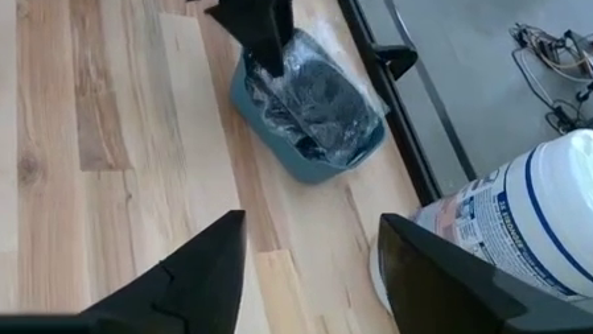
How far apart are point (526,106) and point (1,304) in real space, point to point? ~2945 mm
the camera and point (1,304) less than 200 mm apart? no
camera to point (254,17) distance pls I'd say 324 mm.
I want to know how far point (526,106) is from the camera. Close to 2699 mm.
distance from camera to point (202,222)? It's roughly 364 mm from the lens.
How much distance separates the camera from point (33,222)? About 299 mm from the camera.
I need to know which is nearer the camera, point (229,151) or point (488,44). Point (229,151), it seems.
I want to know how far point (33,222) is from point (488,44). roughly 3059 mm
